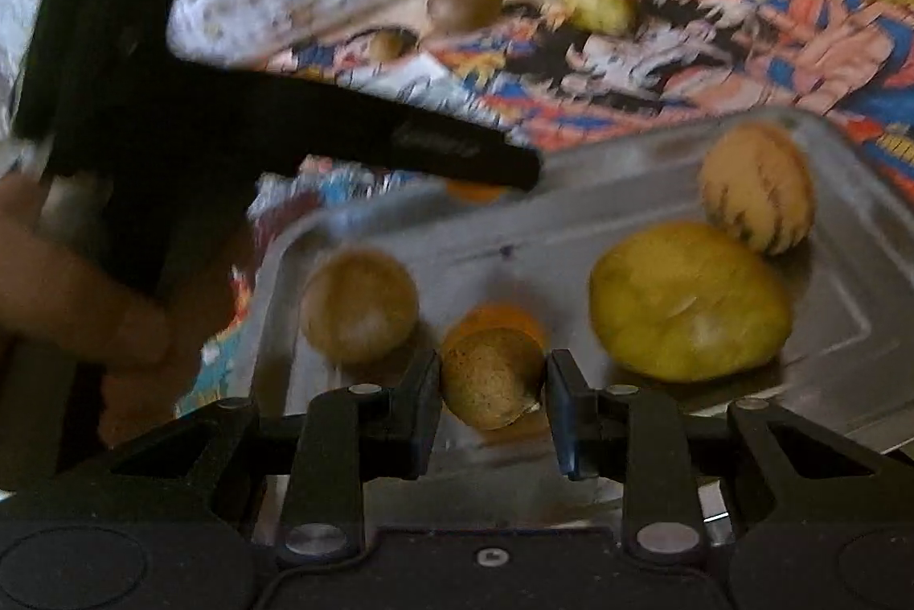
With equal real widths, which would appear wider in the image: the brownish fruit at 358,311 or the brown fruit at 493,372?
The brown fruit.
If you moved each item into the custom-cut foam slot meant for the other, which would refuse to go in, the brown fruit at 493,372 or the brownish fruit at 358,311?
The brownish fruit.
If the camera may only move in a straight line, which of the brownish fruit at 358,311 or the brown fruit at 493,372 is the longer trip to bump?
The brownish fruit.
